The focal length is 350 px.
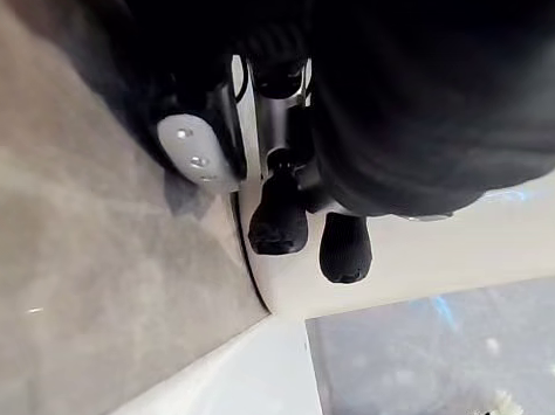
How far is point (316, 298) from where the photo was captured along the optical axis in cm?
15.0

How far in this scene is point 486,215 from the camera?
0.428 ft

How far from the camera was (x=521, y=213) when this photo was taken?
12.7cm

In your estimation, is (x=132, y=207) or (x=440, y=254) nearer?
(x=132, y=207)

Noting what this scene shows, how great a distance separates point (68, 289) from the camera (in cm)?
5.7

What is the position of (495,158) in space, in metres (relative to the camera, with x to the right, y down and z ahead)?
(0.036, -0.008, 0.055)

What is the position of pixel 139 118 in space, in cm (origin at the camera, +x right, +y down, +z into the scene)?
(-3.0, -2.0, 8.4)

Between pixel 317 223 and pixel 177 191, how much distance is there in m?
0.062

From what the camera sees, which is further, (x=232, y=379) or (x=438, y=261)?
(x=232, y=379)

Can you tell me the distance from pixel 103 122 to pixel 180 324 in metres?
0.048

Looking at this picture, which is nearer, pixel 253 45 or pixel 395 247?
pixel 253 45

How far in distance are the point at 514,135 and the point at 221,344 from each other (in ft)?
0.346

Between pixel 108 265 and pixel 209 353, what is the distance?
0.054 metres

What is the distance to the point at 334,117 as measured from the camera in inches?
2.45

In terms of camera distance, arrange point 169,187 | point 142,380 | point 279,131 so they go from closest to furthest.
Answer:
point 142,380, point 169,187, point 279,131

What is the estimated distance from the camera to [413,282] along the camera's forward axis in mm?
141

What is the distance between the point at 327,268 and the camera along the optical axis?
121 mm

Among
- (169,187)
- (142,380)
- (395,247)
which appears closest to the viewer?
(142,380)

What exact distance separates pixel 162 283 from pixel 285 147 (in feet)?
0.193

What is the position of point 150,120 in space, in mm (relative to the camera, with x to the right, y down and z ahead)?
(-29, -20, 89)

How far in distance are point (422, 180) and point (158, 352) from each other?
0.065 metres

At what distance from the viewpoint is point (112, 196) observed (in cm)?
7.3

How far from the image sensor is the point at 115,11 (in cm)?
8.1
